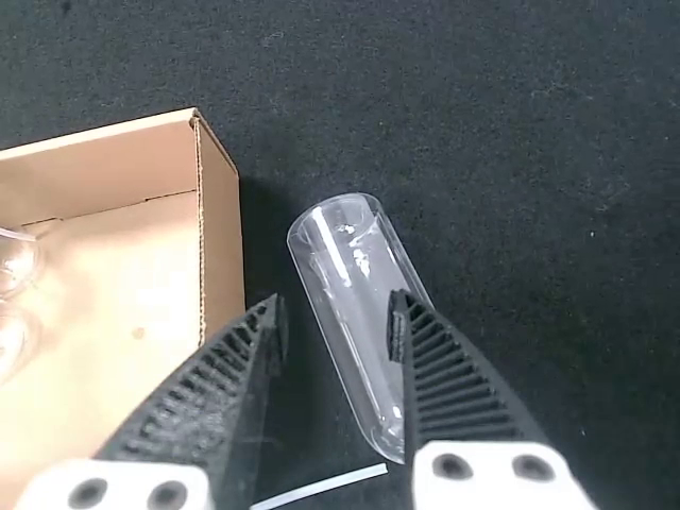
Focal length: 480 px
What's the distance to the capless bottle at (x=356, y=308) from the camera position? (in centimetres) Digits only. 19.6
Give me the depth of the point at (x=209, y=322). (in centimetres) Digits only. 16.6
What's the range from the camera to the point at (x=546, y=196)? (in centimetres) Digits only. 20.5
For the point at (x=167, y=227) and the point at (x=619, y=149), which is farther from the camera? point at (x=167, y=227)
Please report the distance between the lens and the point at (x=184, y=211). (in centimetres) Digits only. 24.0
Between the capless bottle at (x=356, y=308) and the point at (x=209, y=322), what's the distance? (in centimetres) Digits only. 6.0
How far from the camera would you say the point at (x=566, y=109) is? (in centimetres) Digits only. 22.0
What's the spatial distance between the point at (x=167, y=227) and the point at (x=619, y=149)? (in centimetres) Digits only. 20.9
